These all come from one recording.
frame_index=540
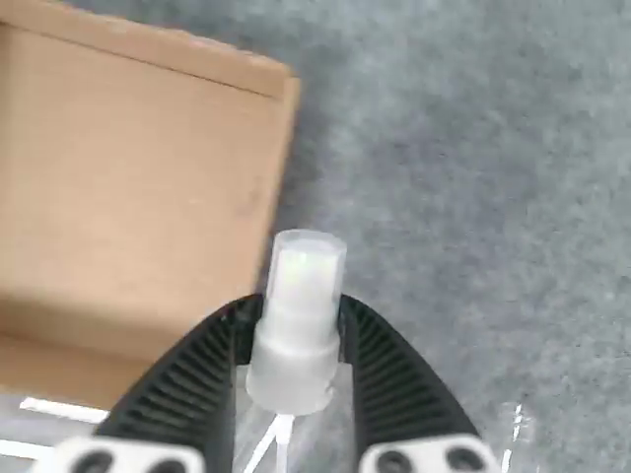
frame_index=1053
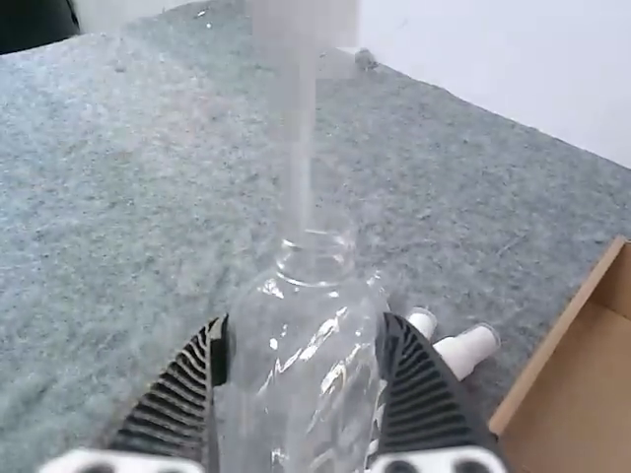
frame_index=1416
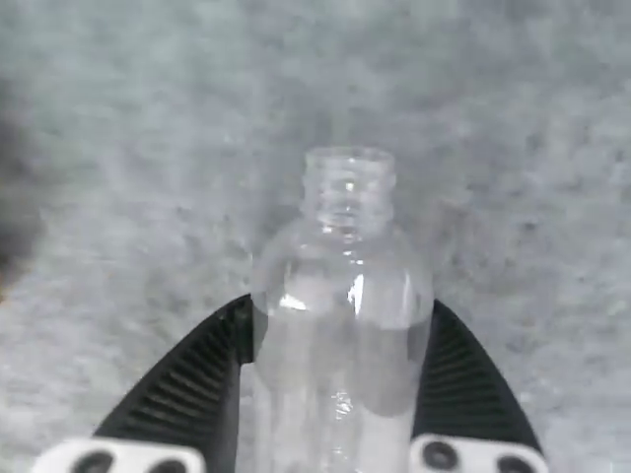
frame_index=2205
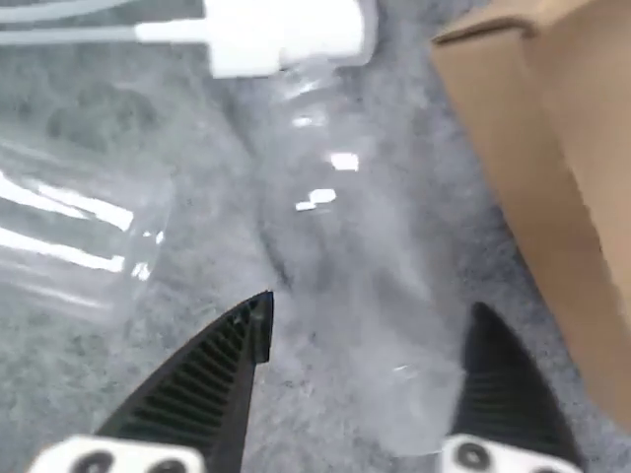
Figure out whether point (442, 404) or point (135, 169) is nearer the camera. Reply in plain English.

Point (135, 169), I think.

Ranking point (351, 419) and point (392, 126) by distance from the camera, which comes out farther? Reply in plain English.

That's point (351, 419).

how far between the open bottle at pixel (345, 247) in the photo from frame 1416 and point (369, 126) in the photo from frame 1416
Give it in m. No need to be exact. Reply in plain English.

Looks like 0.03 m.

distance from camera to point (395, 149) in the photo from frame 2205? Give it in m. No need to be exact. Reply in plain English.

Roughly 0.14 m from the viewpoint.

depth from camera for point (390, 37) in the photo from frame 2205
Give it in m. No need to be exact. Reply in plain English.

Around 0.13 m.

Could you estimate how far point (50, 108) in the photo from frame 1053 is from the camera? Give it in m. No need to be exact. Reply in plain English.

Close to 0.44 m.

